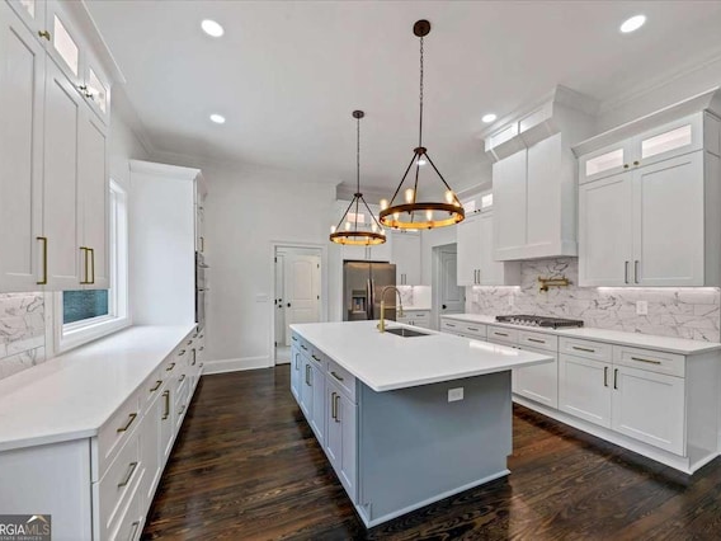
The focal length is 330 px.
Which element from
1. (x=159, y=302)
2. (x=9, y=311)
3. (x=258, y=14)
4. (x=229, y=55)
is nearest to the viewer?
(x=9, y=311)

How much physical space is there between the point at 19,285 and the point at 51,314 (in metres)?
1.12

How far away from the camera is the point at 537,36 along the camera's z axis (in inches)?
92.7

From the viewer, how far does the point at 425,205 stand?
227cm

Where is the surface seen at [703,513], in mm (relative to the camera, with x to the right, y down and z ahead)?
(2057, 1454, 1832)

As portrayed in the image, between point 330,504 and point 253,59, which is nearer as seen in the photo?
point 330,504

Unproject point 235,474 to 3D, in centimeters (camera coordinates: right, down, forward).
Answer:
(-89, 146, 239)

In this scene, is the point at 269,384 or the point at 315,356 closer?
the point at 315,356

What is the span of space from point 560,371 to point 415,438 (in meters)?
1.98

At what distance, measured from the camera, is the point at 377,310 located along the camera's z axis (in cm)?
579

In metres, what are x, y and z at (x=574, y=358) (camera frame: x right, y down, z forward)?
(2.02, 0.83, 2.95)

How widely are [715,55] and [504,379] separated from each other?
10.2 feet

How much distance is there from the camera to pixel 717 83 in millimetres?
2492

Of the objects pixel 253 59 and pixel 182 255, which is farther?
pixel 182 255

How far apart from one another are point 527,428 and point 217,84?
14.2 feet

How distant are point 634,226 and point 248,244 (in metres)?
4.88

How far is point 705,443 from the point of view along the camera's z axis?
92.4 inches

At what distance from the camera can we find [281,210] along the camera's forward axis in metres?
5.44

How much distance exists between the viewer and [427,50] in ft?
8.28

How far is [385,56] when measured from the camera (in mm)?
2622

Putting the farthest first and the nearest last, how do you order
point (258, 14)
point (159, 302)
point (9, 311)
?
point (159, 302)
point (258, 14)
point (9, 311)

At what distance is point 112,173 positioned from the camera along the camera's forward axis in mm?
3194

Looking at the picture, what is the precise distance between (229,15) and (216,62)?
1.94 feet
